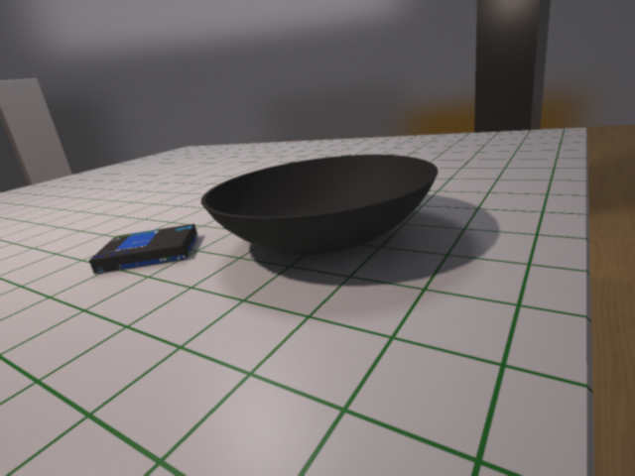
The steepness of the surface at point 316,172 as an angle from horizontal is 58°.
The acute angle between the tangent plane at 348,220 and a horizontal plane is 62°.
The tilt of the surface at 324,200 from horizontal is 34°.
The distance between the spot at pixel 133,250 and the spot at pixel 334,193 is 175 mm.
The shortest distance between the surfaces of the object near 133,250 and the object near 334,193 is 34 mm.
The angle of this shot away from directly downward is 68°.
